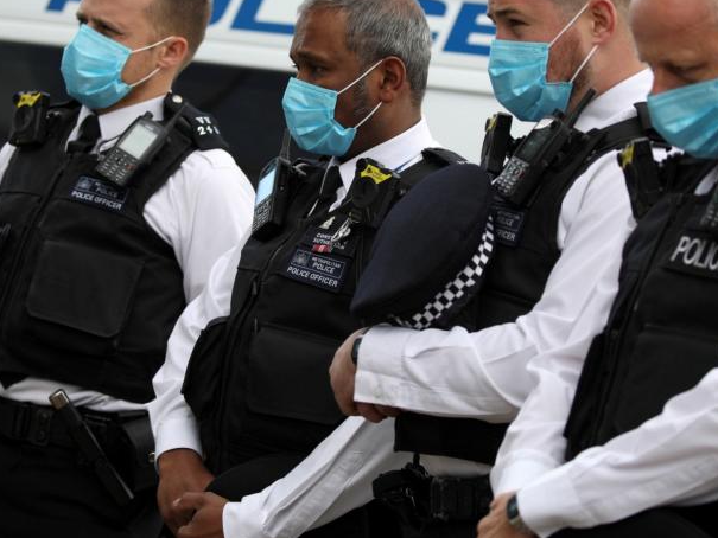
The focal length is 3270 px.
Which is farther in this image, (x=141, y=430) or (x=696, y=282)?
(x=141, y=430)

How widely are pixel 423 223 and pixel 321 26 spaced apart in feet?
4.02

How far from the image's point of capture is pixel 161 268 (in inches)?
308

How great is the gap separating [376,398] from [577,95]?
856mm

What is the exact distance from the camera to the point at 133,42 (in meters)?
8.17

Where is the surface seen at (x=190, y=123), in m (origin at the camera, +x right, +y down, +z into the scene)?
(-0.41, -0.35, 7.97)

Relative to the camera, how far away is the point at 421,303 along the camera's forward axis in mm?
5695

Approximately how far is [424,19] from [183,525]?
4.09 feet

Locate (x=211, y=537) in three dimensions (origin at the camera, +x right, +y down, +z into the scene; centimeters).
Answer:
(-29, 52, 639)

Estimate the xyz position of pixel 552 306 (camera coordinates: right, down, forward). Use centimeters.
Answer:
(32, 6, 549)

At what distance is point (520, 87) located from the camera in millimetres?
6208

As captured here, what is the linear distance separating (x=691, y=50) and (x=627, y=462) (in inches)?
28.1

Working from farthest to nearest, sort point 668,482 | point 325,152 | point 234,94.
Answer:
point 234,94
point 325,152
point 668,482

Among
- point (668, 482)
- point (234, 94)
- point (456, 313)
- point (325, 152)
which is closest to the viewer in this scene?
point (668, 482)

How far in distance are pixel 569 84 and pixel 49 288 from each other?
6.38 feet

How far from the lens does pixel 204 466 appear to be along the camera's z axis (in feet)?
22.3

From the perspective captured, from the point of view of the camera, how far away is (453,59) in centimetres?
921

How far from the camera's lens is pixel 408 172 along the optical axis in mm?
6654

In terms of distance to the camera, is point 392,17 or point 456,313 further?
point 392,17

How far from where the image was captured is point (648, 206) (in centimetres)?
536

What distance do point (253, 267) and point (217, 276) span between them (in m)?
0.39

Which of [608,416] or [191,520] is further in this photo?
[191,520]

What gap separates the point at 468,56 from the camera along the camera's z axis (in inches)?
362
